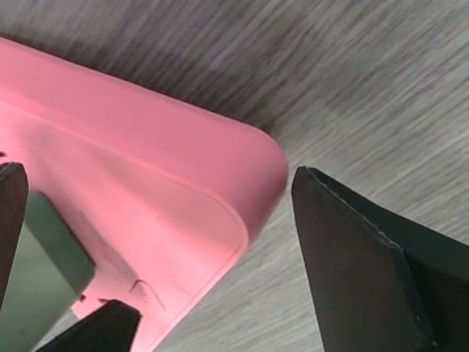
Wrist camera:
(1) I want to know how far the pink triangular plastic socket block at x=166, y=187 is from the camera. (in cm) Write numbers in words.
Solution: fourteen centimetres
